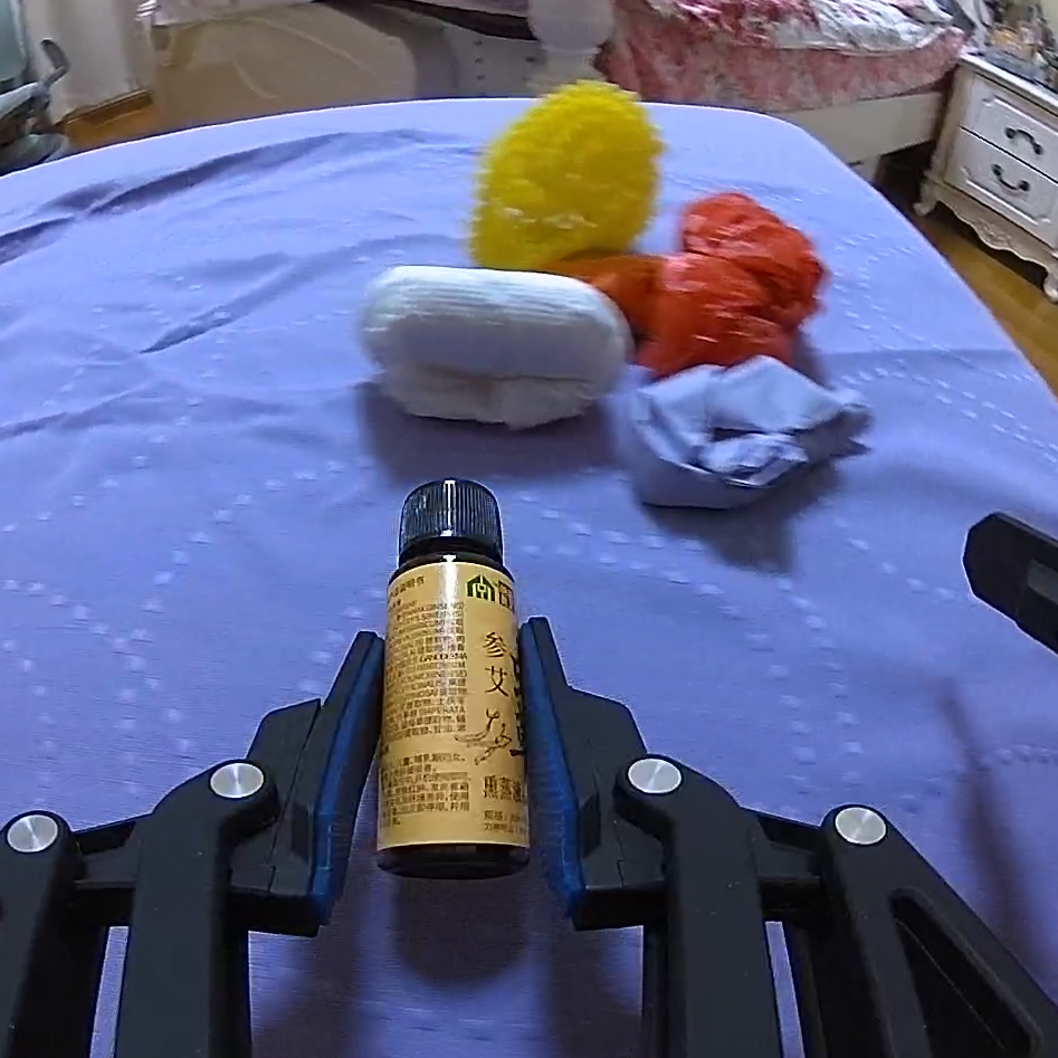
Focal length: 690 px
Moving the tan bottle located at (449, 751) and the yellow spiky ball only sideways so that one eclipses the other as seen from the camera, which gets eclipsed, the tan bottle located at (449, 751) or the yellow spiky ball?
the yellow spiky ball
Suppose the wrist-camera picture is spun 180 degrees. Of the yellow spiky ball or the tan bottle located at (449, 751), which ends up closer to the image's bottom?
the yellow spiky ball
